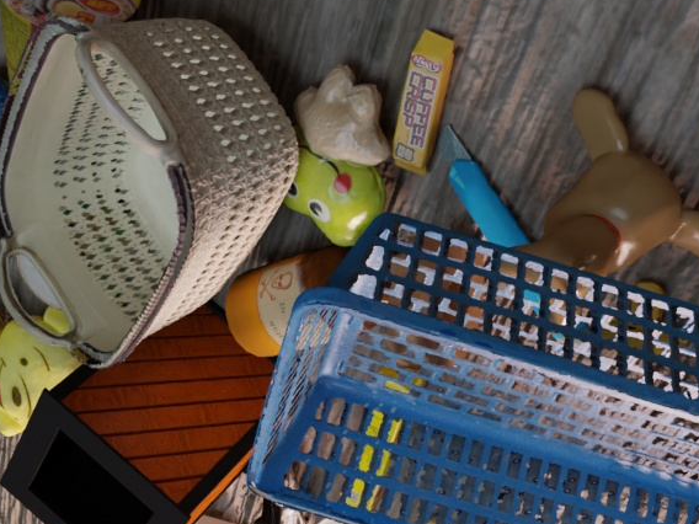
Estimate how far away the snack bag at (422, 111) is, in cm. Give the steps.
Opposite edges: (436, 31), (407, 170)
Actual span across the line of sight ≈ 9.1 cm
Span in pixels = √((436 - 407)² + (170 - 31)²) = 142 px
Focal length ≈ 1130 px
Depth = focal length · actual span / span in pixels = 1130 · 9.1 / 142 = 72.4 cm
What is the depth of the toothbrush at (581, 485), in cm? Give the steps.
Opposite edges: (494, 480), (694, 493)
Actual span across the line of sight ≈ 14.5 cm
Span in pixels = √((694 - 494)² + (493 - 480)²) = 200 px
Depth = focal length · actual span / span in pixels = 1130 · 14.5 / 200 = 81.9 cm
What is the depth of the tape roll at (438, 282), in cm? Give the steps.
Opposite edges: (381, 287), (490, 319)
Actual span across the line of sight ≈ 7.5 cm
Span in pixels = √((490 - 381)² + (319 - 287)²) = 114 px
Depth = focal length · actual span / span in pixels = 1130 · 7.5 / 114 = 74.3 cm
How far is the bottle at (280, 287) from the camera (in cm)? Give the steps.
Opposite edges: (330, 246), (254, 356)
Actual span across the line of sight ≈ 9.5 cm
Span in pixels = √((330 - 254)² + (356 - 246)²) = 134 px
Depth = focal length · actual span / span in pixels = 1130 · 9.5 / 134 = 80.1 cm
